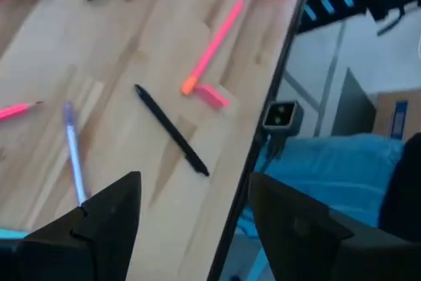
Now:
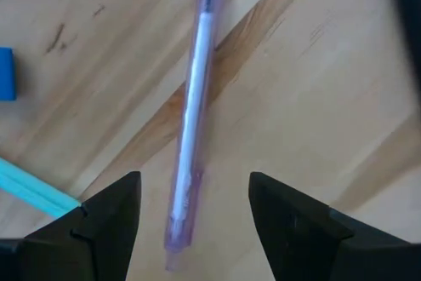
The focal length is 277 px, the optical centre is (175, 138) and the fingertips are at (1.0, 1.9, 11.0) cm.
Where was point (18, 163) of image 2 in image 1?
out of view
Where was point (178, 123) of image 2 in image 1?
[71, 176]
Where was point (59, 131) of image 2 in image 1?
[10, 200]
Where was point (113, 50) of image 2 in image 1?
[30, 152]
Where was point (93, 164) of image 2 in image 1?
[33, 213]
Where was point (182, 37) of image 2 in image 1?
[61, 138]
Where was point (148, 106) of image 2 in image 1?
[54, 172]
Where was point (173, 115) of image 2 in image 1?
[67, 173]
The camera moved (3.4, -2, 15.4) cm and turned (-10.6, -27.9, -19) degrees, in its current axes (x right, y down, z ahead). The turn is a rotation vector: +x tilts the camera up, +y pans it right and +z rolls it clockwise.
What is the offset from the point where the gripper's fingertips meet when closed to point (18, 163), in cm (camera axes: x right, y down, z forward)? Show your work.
Match in image 1: out of view, so can't triangulate
Depth by eye ≈ 12.6 cm
Right of the camera = (x - centre x) · depth / focal length = (18 - 175) · 12.6 / 277 = -7.1 cm
Down from the camera = (y - centre y) · depth / focal length = (163 - 138) · 12.6 / 277 = 1.1 cm
Offset = (right, down, depth) - fingertips = (-7.1, 1.1, 12.6) - (1.0, 1.9, 11.0) = (-8.1, -0.8, 1.6) cm
Between the fingers? no
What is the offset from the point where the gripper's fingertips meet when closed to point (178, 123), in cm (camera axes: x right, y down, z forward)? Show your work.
Match in image 1: (71, 176)
Lens distortion: small
Corrected for the turn = (71, 176) rotated by (10.6, 27.9, 19) degrees = (211, 112)
Shift in x = 211 - 178 = 33 px
Pixels from centre = 211 - 175 = 36 px
Depth = (focal length · move right - pixels from centre · move ahead) / shift = (277 · 3.4 - 36 · 15.4) / 33 = (941.8 - 554.4) / 33 = 387.4 / 33 = 11.7 cm
Right of the camera = (x - centre x) · depth / focal length = (178 - 175) · 11.7 / 277 = 0.1 cm
Down from the camera = (y - centre y) · depth / focal length = (123 - 138) · 11.7 / 277 = -0.6 cm
Offset = (right, down, depth) - fingertips = (0.1, -0.6, 11.7) - (1.0, 1.9, 11.0) = (-0.9, -2.5, 0.7) cm
Between the fingers? no
